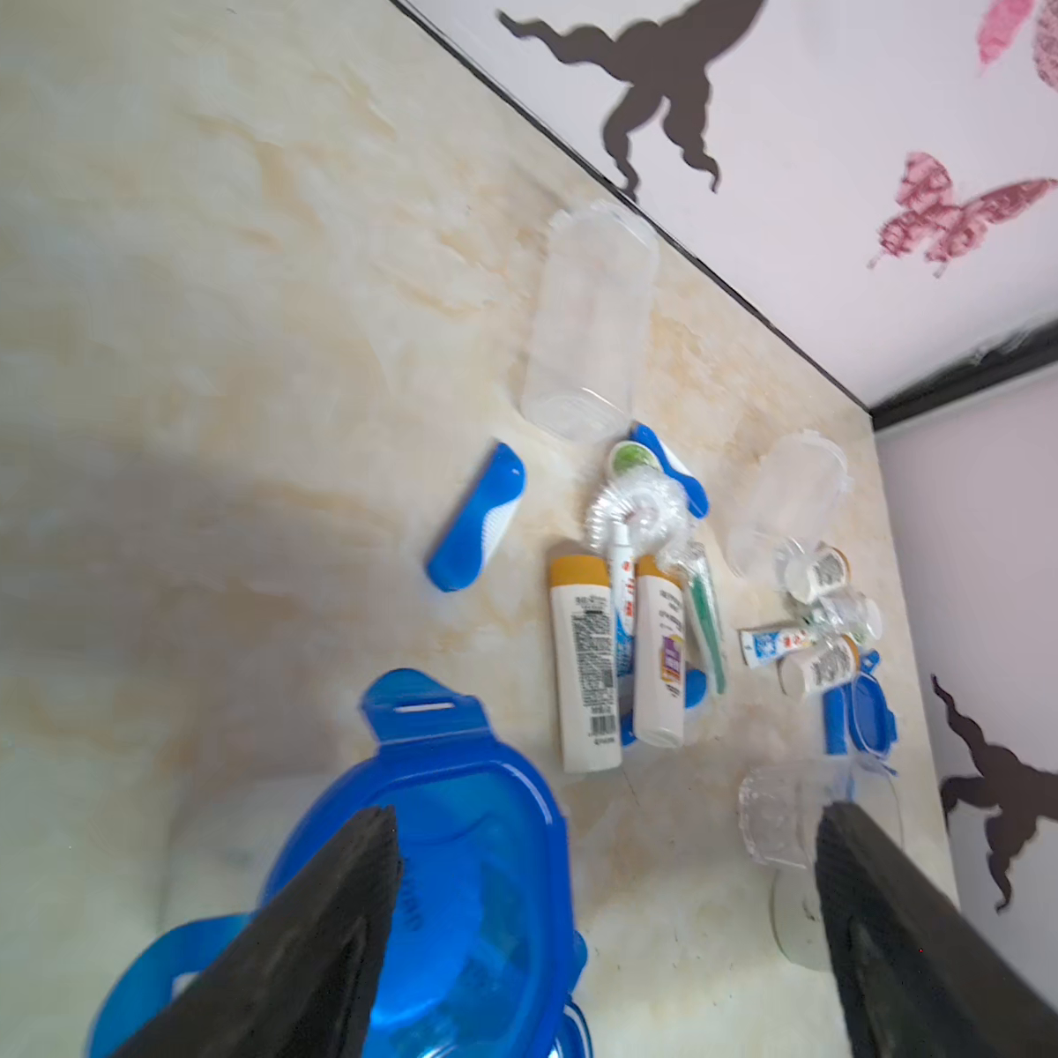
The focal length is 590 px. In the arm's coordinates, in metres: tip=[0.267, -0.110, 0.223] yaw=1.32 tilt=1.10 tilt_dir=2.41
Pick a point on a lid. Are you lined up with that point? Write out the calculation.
Lid: pixel (479, 960)
Going straight down, the gripper lands at: (411, 831)
Offset right in the picture ≈ 0.023 m
Offset up in the picture ≈ -0.027 m
Picture right, in the arm's axes = (cos(yaw), sin(yaw)) = (cos(1.32), sin(1.32)) = (0.248, 0.969)
Picture up, in the arm's axes = (-sin(yaw), cos(yaw)) = (-0.969, 0.248)
Move = offset right × picture right + offset up × picture up = 0.023 × (0.248, 0.969) + (-0.027) × (-0.969, 0.248) = (0.032, 0.016) m
Target = tip + move = (0.267, -0.110) + (0.032, 0.016) = (0.299, -0.094) m
Length of the move = √(0.032² + 0.016²) = 0.036 m
Lined up (within 0.02 m)? 0.036 ≥ 0.02, so no
